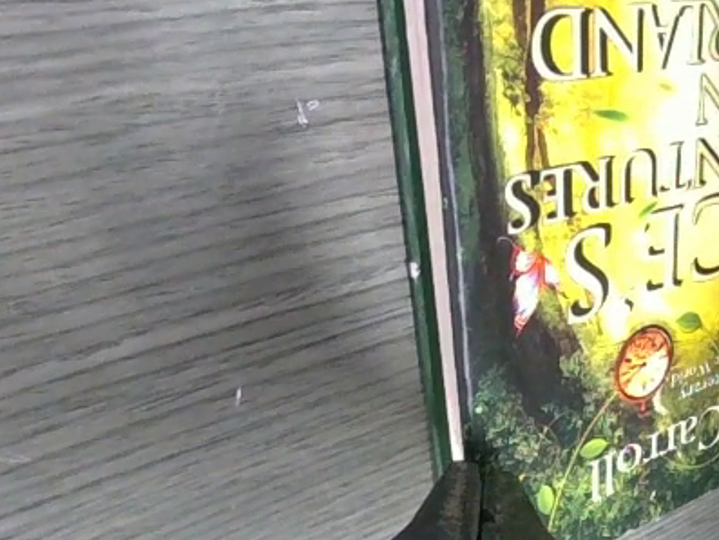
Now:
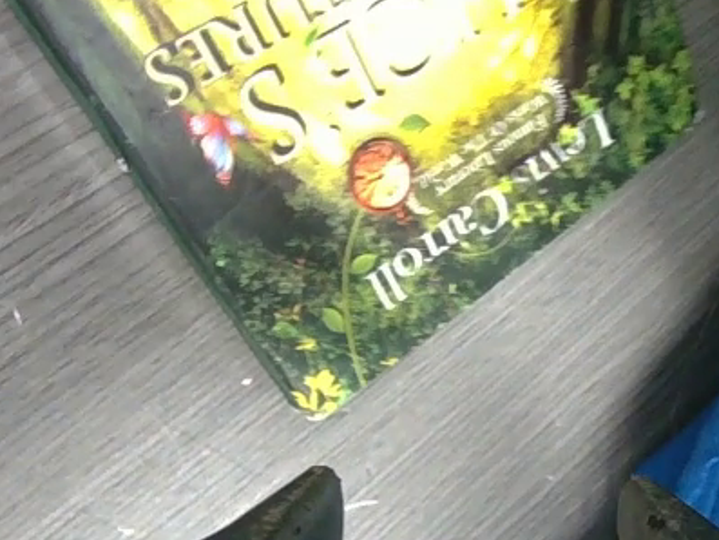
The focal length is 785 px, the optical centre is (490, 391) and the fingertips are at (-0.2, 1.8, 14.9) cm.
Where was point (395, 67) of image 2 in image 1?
[698, 263]
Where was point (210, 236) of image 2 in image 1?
[483, 379]
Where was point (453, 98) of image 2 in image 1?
out of view
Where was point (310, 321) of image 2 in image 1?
[526, 494]
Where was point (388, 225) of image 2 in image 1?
[629, 415]
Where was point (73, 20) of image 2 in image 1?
[467, 118]
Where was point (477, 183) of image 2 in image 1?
[712, 397]
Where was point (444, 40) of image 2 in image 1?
out of view
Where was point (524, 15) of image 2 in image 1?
out of view
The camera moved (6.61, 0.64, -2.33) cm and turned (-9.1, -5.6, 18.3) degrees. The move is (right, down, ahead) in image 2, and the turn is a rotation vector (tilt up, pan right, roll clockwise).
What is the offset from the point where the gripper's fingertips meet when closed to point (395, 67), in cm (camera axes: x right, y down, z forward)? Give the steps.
In image 1: (698, 263)
Lens distortion: small
Corrected for the turn = (698, 263) rotated by (9.1, 5.6, -18.3) degrees = (717, 49)
Disparity in x = 717 - 395 = 322 px
Pixels from centre = 717 - 490 = 227 px
Depth = (focal length * move right - pixels from centre * move ahead) / disparity = (785 * 6.61 - 227 * (-2.33)) / 322 = (5188.85 - (-528.91)) / 322 = 5717.76 / 322 = 17.8 cm
Right of the camera = (x - centre x) * depth / focal length = (395 - 490) * 17.8 / 785 = -2.2 cm
Down from the camera = (y - centre y) * depth / focal length = (67 - 391) * 17.8 / 785 = -7.3 cm
Offset = (right, down, depth) - fingertips = (-2.2, -7.3, 17.8) - (-0.2, 1.8, 14.9) = (-2.0, -9.1, 2.9) cm
Between the fingers? no
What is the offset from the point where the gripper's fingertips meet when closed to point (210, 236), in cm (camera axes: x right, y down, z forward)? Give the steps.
In image 1: (483, 379)
Lens distortion: small
Corrected for the turn = (483, 379) rotated by (9.1, 5.6, -18.3) degrees = (536, 245)
Disparity in x = 536 - 210 = 326 px
Pixels from centre = 536 - 490 = 46 px
Depth = (focal length * move right - pixels from centre * move ahead) / disparity = (785 * 6.61 - 46 * (-2.33)) / 326 = (5188.85 - (-107.18)) / 326 = 5296.03 / 326 = 16.2 cm
Right of the camera = (x - centre x) * depth / focal length = (210 - 490) * 16.2 / 785 = -5.8 cm
Down from the camera = (y - centre y) * depth / focal length = (236 - 391) * 16.2 / 785 = -3.2 cm
Offset = (right, down, depth) - fingertips = (-5.8, -3.2, 16.2) - (-0.2, 1.8, 14.9) = (-5.6, -5.0, 1.3) cm
Between the fingers? no
